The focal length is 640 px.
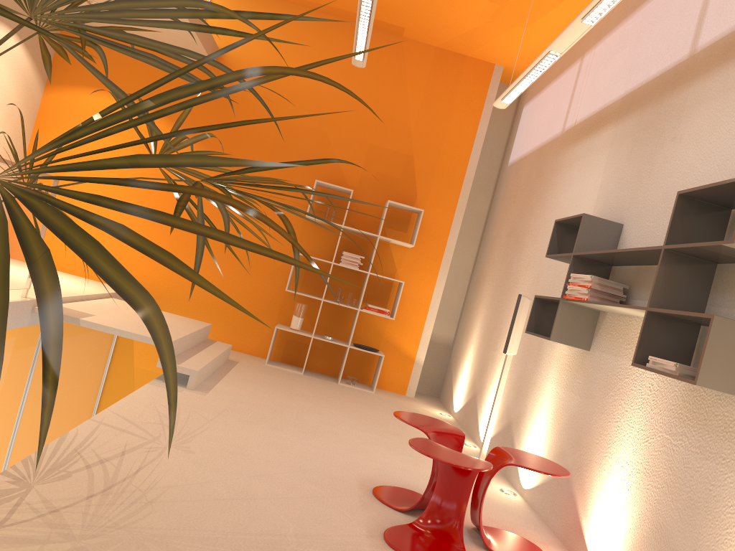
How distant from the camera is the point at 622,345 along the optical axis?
3429mm

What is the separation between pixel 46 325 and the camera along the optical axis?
70 centimetres

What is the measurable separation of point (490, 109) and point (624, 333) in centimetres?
429

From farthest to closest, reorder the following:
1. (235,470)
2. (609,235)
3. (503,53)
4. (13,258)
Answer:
1. (503,53)
2. (13,258)
3. (609,235)
4. (235,470)

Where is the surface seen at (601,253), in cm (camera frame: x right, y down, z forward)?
(126, -12, 342)

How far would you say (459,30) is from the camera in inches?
257

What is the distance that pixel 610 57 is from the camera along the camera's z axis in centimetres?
483

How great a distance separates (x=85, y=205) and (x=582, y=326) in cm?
541

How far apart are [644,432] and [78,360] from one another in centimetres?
500

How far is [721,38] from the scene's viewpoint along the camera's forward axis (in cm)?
327

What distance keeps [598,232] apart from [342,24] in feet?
14.5

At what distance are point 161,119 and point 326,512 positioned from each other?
5232mm

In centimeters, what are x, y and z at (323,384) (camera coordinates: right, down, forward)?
(-44, 110, 638)

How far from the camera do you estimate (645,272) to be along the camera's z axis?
3.40m

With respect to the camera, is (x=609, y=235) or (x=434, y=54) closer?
(x=609, y=235)

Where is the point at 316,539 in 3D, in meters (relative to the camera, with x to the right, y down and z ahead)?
(-0.22, 1.11, 2.69)

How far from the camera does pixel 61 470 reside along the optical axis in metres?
2.68

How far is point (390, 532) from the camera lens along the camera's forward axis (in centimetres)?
295

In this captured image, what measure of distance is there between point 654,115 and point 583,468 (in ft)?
6.91

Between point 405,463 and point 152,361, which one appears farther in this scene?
point 152,361

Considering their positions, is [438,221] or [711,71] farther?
[438,221]

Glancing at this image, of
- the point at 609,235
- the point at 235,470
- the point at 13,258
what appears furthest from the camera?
the point at 13,258

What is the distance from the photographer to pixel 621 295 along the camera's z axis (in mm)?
3442
